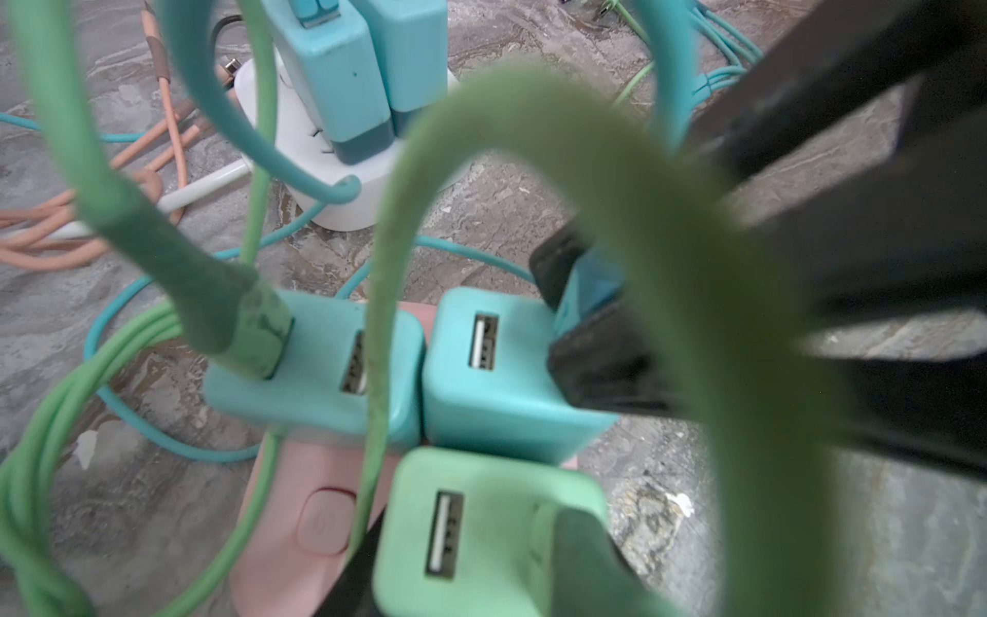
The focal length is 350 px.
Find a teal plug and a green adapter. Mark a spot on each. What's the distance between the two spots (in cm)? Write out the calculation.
Teal plug: at (409, 24), depth ≈ 12.0 cm
Green adapter: at (464, 551), depth ≈ 5.9 cm
Offset across the image ≈ 13.4 cm
Depth offset = 12.0 - 5.9 = 6.1 cm
Distance = √(offset across the image² + depth offset²) = √(13.4² + 6.1²) = 14.7 cm
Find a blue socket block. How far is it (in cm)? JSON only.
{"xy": [498, 410], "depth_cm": 6.5}
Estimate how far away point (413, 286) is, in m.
0.164
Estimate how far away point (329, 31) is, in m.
0.110
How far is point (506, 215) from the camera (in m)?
0.185
